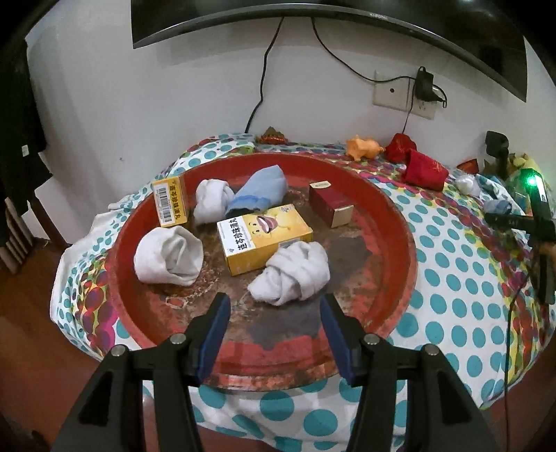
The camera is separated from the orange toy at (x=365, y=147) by 373 millimeters.
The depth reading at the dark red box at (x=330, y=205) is 239 millimeters.
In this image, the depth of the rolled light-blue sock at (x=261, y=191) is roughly 239 millimeters.
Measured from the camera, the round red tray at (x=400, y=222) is 207 millimeters away.
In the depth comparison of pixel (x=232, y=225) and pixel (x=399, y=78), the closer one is pixel (x=232, y=225).
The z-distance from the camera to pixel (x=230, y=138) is 439 millimeters.
